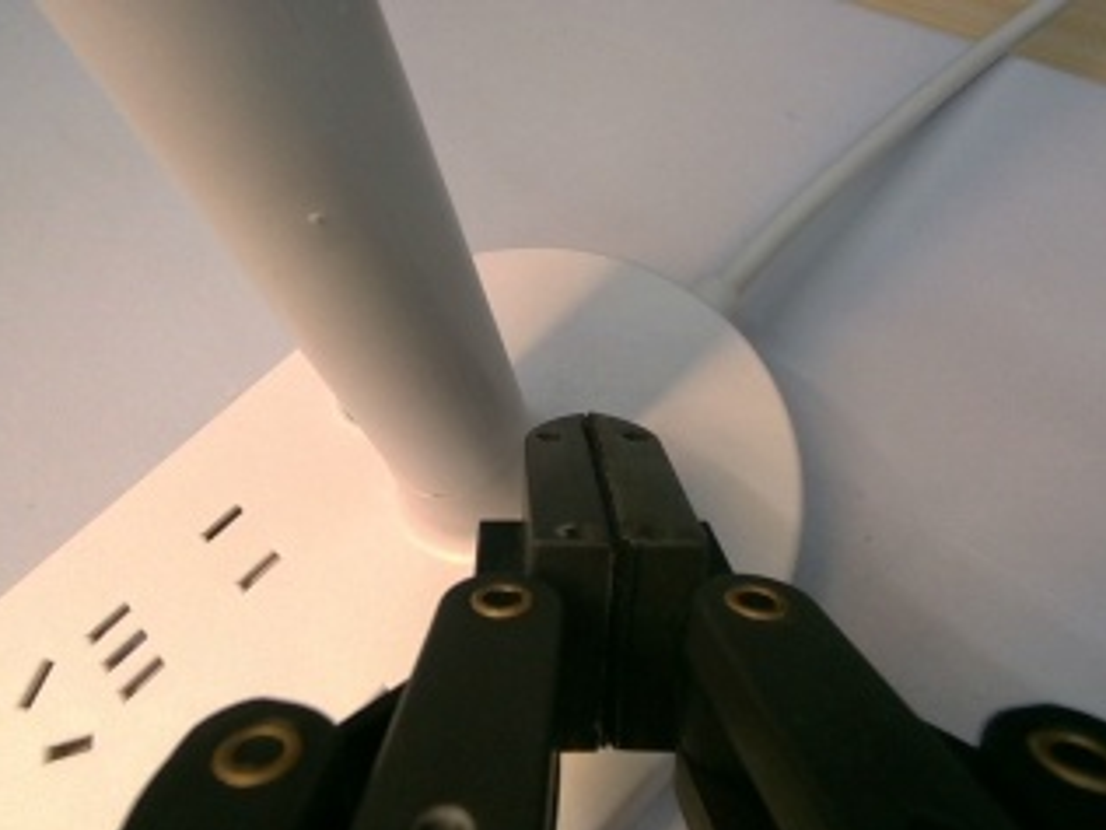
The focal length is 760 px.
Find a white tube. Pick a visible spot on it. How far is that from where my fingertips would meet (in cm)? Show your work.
Where the fingertips would meet: at (566, 464), depth ≈ 11.2 cm
White tube: at (257, 85), depth ≈ 5.6 cm
Forward = object depth - fingertip depth = 5.6 - 11.2 = -5.6 cm
Right of the fingertips ≈ -2.7 cm
Down from the fingertips ≈ -3.1 cm
Straight-line distance = √(forward² + right² + down²) = √((-5.6)² + (-2.7)² + (-3.1)²) = 6.9 cm
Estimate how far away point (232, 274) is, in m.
0.208
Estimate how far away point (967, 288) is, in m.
0.159
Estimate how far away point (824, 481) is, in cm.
14.5
